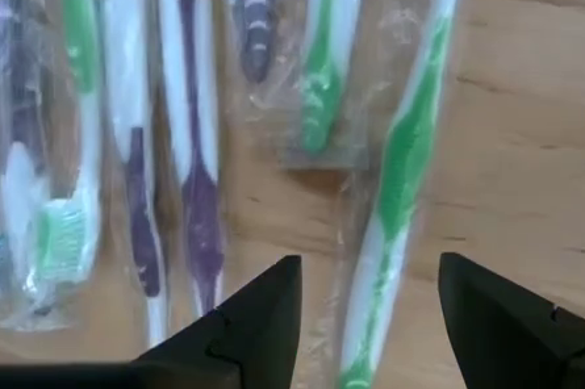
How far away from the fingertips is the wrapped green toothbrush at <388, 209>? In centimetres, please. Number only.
1.9
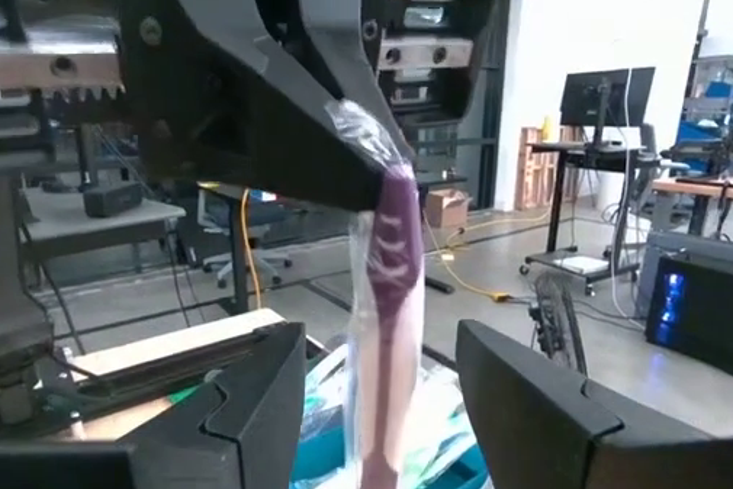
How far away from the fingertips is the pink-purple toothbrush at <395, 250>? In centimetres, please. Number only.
2.7
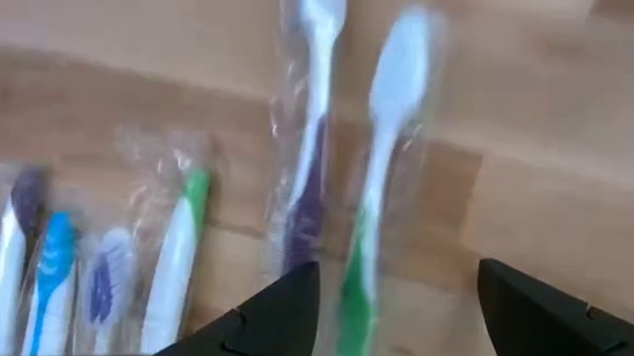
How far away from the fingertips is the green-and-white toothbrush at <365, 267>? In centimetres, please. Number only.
1.5
